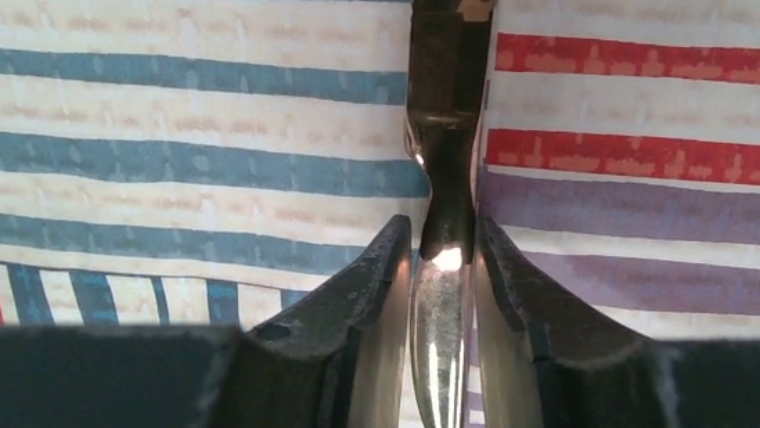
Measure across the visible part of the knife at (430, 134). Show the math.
Actual span ~ 1.8 cm
Edge pixels: (406, 133), (475, 138)
Apparent span = sqrt((475 - 406)**2 + (138 - 133)**2) = 69 px
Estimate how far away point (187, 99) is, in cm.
14.3
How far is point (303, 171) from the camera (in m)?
0.148
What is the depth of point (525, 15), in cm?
12.8
